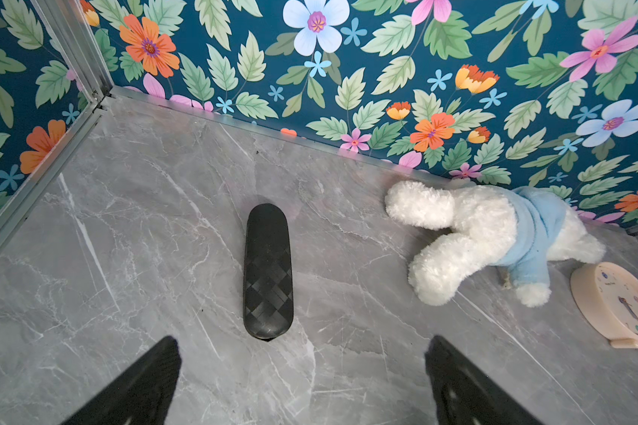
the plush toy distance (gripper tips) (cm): 39
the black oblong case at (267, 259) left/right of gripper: left
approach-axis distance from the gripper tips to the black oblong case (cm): 20
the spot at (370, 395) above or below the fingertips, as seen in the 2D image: below
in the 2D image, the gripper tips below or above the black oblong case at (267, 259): below
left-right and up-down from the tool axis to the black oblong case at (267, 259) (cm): left: 5, then down: 11
